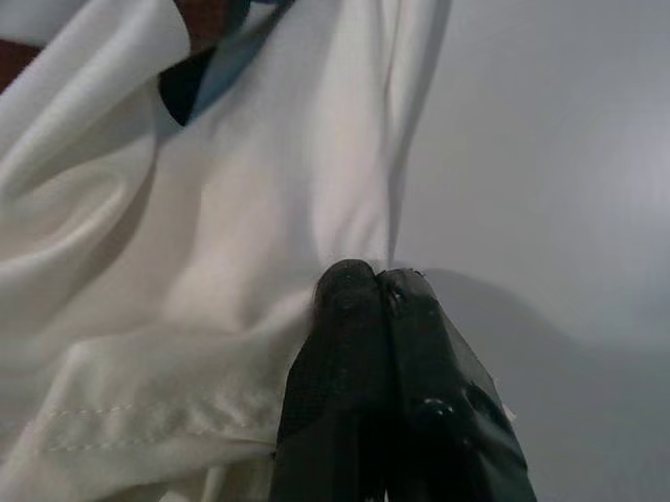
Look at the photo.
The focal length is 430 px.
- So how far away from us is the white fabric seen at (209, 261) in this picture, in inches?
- 3.8 in
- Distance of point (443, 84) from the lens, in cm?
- 11.1 cm
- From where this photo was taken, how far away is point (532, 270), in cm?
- 11.1 cm
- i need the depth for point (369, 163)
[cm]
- 10.3 cm
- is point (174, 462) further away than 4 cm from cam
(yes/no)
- yes
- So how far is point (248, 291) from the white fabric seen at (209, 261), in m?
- 0.012 m
